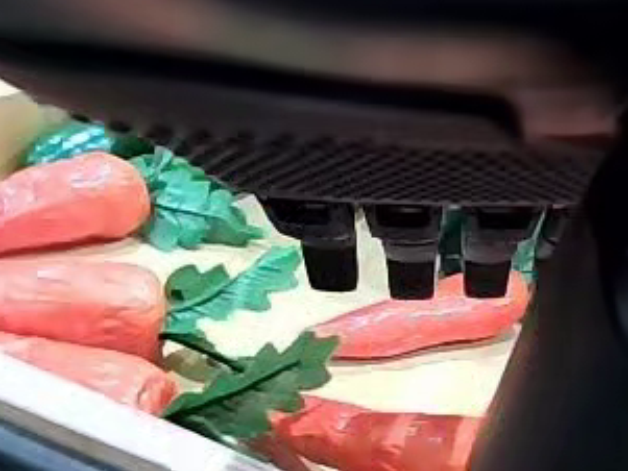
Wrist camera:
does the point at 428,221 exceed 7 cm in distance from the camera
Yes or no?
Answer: yes
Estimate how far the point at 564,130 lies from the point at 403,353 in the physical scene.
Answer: Around 26.3 cm.
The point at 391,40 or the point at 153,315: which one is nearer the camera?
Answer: The point at 391,40, by the look of it.
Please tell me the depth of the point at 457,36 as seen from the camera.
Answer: The depth is 4.8 cm.
